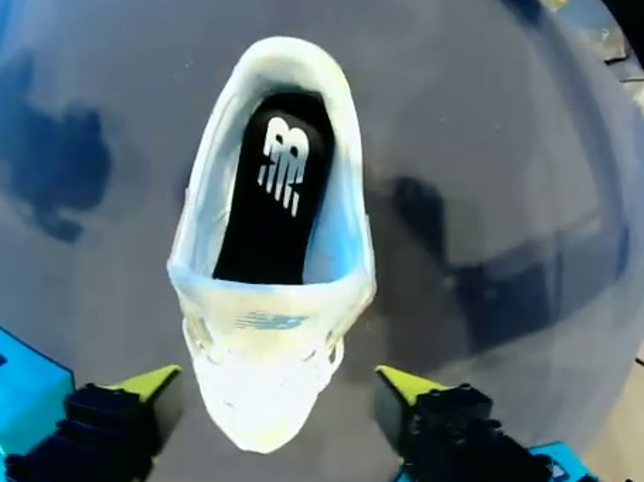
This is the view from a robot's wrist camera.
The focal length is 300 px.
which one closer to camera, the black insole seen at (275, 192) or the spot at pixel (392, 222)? the black insole seen at (275, 192)
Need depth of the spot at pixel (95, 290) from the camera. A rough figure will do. around 220 mm
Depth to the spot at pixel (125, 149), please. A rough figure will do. around 211 mm
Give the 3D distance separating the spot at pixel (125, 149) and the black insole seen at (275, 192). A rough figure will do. around 150 mm
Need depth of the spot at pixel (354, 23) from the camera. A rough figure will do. around 220 mm
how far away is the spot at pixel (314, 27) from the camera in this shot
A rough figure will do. around 217 mm
